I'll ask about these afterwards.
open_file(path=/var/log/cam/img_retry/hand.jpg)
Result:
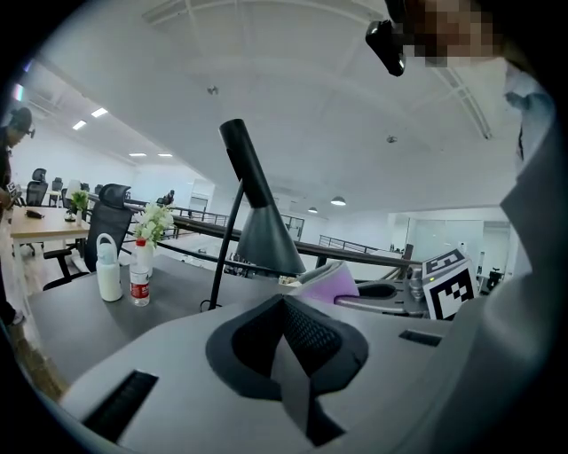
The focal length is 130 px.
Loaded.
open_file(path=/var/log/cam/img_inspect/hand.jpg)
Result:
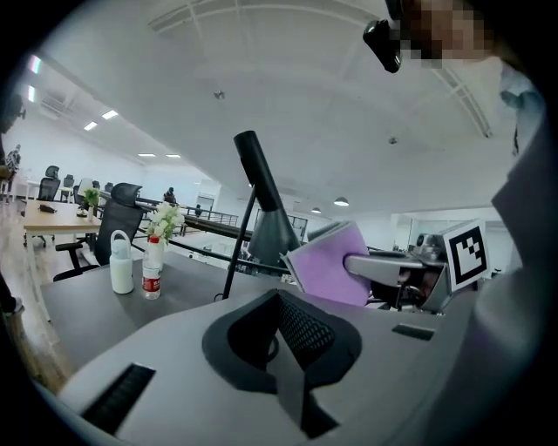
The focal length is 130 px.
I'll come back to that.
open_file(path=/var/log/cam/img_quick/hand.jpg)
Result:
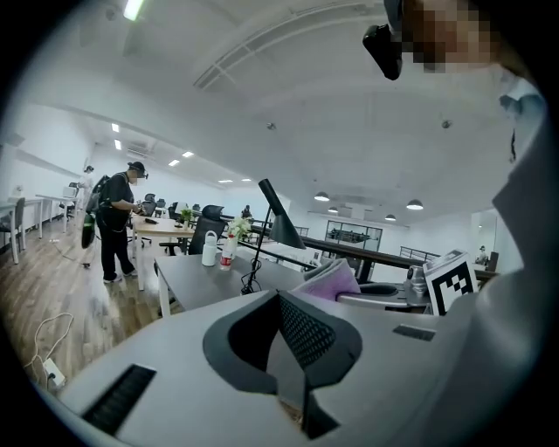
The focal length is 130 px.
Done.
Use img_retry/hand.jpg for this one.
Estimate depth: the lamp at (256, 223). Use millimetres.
218 mm
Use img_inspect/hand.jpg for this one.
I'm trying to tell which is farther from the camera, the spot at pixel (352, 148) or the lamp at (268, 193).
the spot at pixel (352, 148)
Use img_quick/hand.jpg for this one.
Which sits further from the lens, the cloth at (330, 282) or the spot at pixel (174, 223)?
the spot at pixel (174, 223)
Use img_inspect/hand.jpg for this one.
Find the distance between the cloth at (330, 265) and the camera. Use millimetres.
176 mm
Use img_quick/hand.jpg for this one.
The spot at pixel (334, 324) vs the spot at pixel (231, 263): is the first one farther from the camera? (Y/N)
N
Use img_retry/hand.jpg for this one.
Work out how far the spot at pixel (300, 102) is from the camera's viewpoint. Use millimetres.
2053 mm
